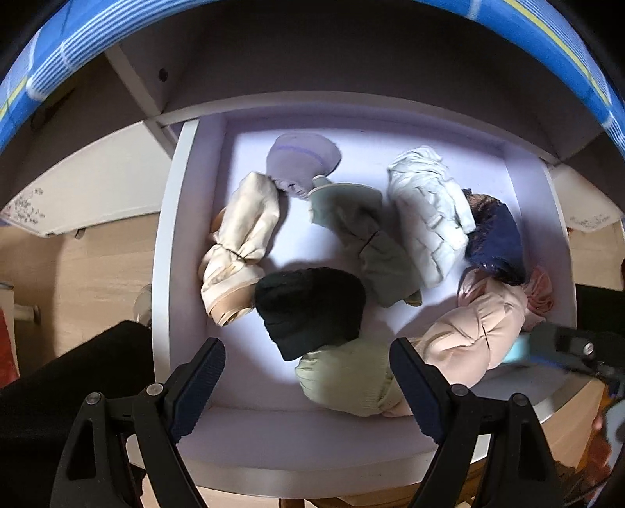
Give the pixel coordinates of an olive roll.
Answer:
[344,379]

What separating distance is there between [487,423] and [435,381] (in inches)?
1.05

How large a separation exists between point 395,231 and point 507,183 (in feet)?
1.047

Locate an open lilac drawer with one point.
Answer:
(187, 242)

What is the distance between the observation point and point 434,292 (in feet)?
0.934

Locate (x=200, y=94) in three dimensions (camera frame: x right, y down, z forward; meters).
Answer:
(-0.109, -0.178, 0.182)

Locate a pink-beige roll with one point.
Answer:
(473, 332)

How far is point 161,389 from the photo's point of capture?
0.214 feet

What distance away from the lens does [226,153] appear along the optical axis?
308mm

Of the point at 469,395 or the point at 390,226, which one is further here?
the point at 390,226

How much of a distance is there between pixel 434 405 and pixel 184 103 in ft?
0.963

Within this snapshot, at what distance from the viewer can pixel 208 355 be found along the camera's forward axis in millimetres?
87

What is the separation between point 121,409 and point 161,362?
0.454ft

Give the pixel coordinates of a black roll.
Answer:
[308, 308]

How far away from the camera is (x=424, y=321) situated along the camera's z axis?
11.00 inches

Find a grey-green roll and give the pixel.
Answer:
[363, 234]

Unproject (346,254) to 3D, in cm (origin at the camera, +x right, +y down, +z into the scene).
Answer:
(4.7, -1.7, 28.8)

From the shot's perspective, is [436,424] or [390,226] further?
[390,226]

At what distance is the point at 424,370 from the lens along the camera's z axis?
7.7cm

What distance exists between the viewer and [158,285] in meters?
0.181

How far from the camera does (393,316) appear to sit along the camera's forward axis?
0.919 feet

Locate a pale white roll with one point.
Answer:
(429, 211)
